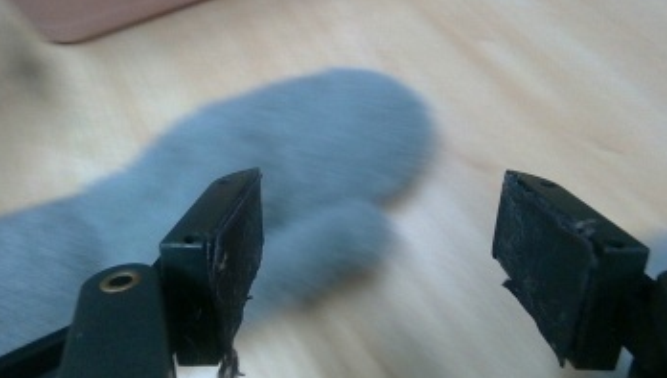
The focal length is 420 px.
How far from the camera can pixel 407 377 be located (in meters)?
0.167

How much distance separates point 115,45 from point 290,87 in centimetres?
12.6

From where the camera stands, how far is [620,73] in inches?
9.60

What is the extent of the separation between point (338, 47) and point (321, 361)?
18.2 centimetres

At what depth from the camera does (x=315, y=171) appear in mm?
202

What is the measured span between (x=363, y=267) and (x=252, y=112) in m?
0.096

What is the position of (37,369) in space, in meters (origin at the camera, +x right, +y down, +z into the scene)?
(-0.041, 0.025, 0.059)

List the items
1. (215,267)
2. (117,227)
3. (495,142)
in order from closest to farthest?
(215,267) < (117,227) < (495,142)

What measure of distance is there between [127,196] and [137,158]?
0.100ft

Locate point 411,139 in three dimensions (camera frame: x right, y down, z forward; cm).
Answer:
(4.0, -2.6, 21.6)

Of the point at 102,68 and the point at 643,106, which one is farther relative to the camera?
the point at 102,68

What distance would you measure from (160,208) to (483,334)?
0.154 m

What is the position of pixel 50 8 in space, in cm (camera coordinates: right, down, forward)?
(-16.3, -10.4, 23.9)

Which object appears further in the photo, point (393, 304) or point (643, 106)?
point (643, 106)

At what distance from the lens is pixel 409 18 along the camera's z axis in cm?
27.1

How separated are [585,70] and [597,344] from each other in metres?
0.226

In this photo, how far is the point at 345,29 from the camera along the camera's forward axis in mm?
266

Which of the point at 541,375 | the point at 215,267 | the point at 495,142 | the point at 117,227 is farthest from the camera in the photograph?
the point at 495,142

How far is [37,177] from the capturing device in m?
0.216

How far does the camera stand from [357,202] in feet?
0.655

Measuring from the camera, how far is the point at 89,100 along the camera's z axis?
0.788ft

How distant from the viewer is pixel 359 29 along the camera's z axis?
26.6 centimetres

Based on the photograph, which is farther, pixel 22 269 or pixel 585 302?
pixel 22 269
